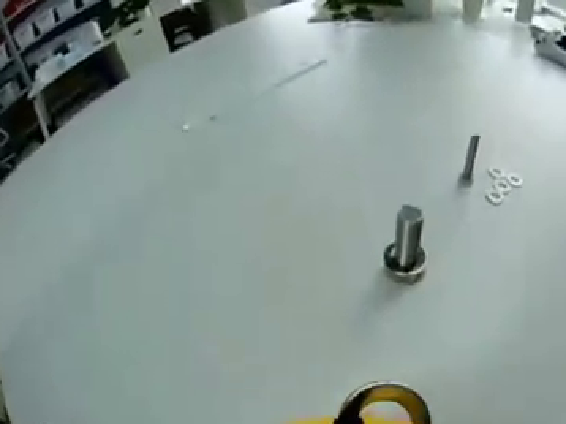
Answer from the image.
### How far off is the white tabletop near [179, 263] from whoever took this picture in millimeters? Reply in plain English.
330mm from the camera.

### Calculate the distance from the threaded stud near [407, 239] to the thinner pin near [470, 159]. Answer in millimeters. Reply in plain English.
Approximately 141mm.

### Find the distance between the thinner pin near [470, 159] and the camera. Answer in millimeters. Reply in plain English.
Looks like 296mm.

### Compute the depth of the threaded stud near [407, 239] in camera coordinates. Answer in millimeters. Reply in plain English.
227mm or so.

